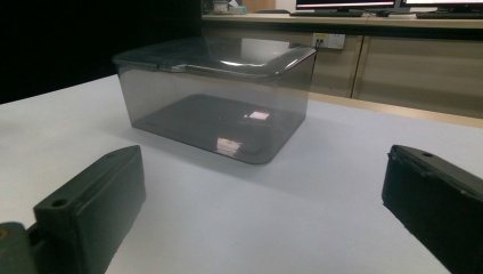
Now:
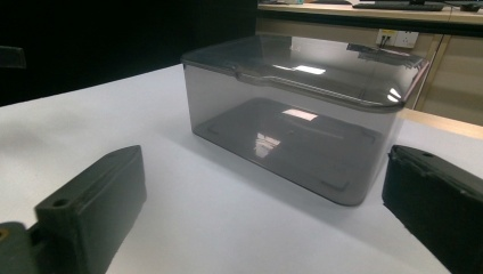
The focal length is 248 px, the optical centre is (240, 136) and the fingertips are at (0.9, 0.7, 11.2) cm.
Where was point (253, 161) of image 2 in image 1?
[186, 142]
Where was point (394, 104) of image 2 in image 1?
[275, 74]
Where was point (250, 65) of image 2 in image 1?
[169, 58]
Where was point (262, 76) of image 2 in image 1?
[177, 64]
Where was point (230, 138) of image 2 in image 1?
[166, 127]
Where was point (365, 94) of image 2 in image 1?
[255, 70]
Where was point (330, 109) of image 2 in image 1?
[241, 91]
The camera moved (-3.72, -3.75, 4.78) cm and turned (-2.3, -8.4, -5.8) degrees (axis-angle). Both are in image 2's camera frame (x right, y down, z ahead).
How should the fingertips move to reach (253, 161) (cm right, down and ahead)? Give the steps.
Same point in image 1: (186, 142)
Lens distortion: small
Without the rotation = (186, 142) rotated by (2.3, 8.4, 5.8) degrees = (223, 128)
Parallax in y = 128 - 161 = -33 px
Pixels from centre = 128 - 136 = -8 px
Depth = (focal length * move down - pixels from centre * move ahead) / parallax = (248 * (-3.75) - (-8) * 4.78) / (-33) = (-930 - (-38.24)) / (-33) = -891.76 / (-33) = 27.0 cm
Right of the camera = (x - centre x) * depth / focal length = (253 - 240) * 27.0 / 248 = 1.4 cm
Down from the camera = (y - centre y) * depth / focal length = (161 - 136) * 27.0 / 248 = 2.7 cm
From the fingertips = (right, down, depth) - fingertips = (1.4, 2.7, 27.0) - (0.9, 0.7, 11.2) = (0.5, 2.0, 15.8) cm
Would closing now pinch that exact spot? no
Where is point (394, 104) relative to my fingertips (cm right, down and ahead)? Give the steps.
Same point in image 1: (275, 74)
Lens distortion: small
Without the rotation = (275, 74) rotated by (2.3, 8.4, 5.8) degrees = (321, 67)
Parallax in x = 321 - 394 = -73 px
Pixels from centre = 321 - 240 = 81 px
Depth = (focal length * move right - pixels from centre * move ahead) / parallax = (248 * (-3.72) - 81 * 4.78) / (-73) = (-922.56 - 387.18) / (-73) = -1309.74 / (-73) = 17.9 cm
Right of the camera = (x - centre x) * depth / focal length = (394 - 240) * 17.9 / 248 = 11.1 cm
Down from the camera = (y - centre y) * depth / focal length = (104 - 136) * 17.9 / 248 = -2.3 cm
From the fingertips = (right, down, depth) - fingertips = (11.1, -2.3, 17.9) - (0.9, 0.7, 11.2) = (10.2, -3.0, 6.7) cm
Would closing now pinch that exact spot? no
